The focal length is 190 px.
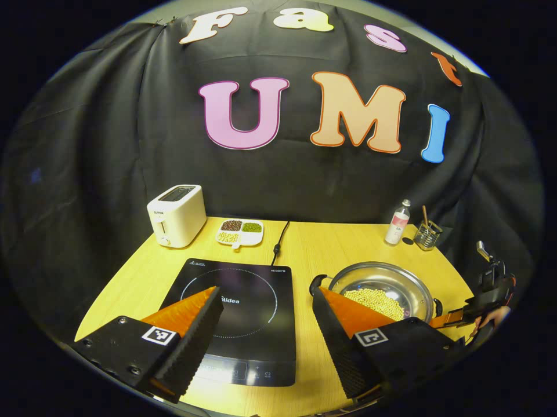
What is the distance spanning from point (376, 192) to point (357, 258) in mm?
310

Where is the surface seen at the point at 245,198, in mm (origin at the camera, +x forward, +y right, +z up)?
(660, -120, 42)

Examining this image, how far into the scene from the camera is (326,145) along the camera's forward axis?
0.55m

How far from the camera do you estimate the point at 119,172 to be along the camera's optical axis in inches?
19.96

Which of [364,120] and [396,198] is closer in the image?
[364,120]

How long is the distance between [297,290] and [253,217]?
38.2cm

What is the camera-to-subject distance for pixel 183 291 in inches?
11.82

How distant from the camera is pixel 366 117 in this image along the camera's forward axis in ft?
1.60

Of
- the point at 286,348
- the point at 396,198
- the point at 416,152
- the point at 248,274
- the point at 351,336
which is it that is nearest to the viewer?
the point at 351,336

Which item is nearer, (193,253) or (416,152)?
(193,253)

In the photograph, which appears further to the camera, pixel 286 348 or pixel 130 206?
pixel 130 206

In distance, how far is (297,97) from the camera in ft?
1.56

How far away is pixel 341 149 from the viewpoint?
562 millimetres

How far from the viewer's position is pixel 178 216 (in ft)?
1.49

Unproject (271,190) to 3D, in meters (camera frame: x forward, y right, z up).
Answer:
(0.644, -0.023, 0.073)

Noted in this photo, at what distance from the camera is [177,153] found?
1.903ft

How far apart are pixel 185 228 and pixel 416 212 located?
3.117 feet

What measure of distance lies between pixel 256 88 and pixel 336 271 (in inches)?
26.04

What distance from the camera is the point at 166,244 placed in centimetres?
47.2

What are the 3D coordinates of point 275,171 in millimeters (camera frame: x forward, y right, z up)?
(609, -8, 143)

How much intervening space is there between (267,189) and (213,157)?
22.8 cm

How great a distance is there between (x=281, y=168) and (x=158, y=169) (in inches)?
18.83

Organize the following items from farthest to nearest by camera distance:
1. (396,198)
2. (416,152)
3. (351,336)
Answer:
(396,198) > (416,152) > (351,336)
